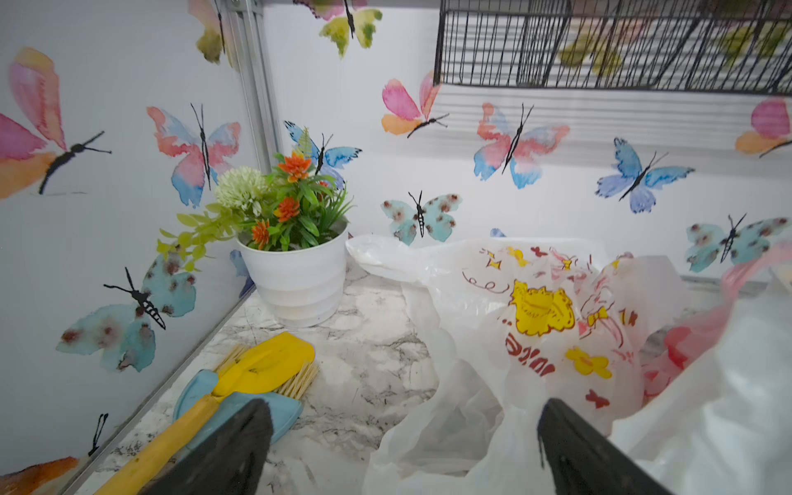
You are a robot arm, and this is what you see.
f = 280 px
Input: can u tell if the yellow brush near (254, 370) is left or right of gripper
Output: left
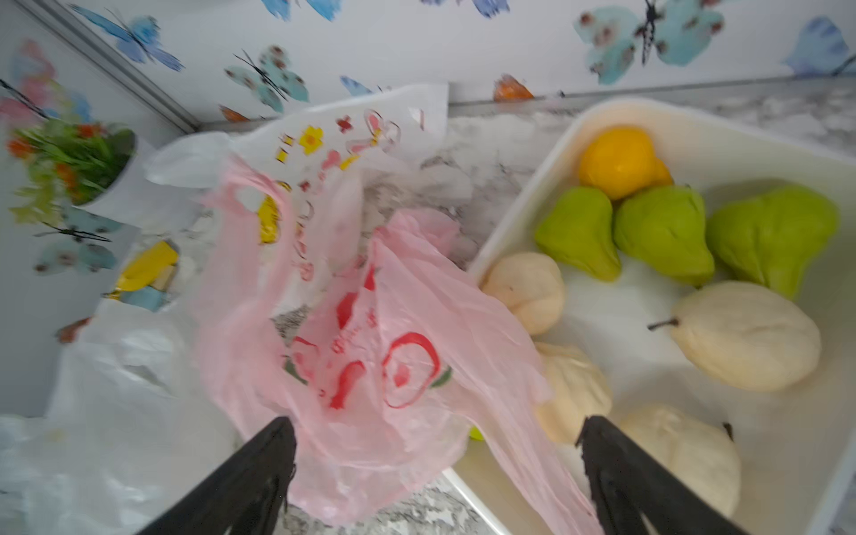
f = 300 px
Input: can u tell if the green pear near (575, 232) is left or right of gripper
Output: right
